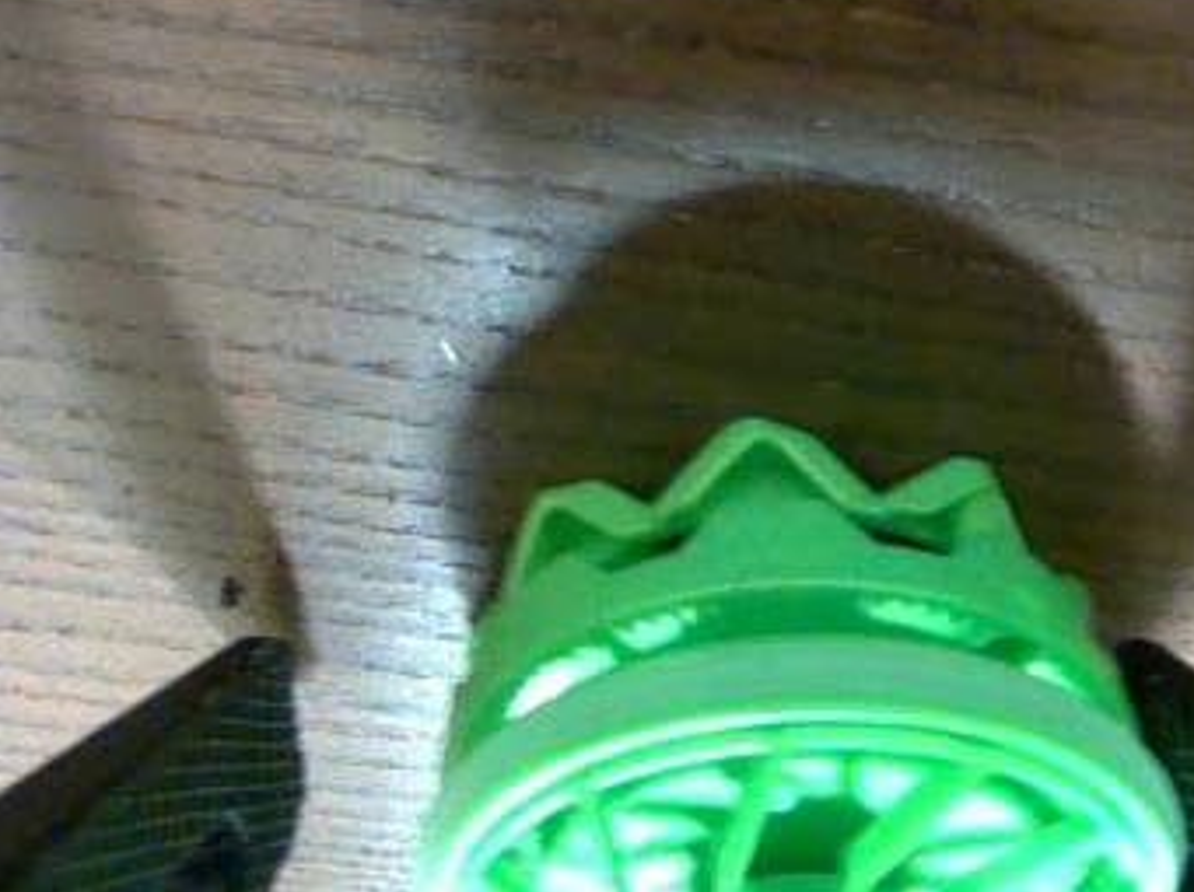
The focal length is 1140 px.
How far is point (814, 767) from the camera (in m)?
0.065
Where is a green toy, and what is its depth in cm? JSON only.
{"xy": [796, 729], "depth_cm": 6.2}
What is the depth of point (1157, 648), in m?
0.090
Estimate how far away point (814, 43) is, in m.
0.065
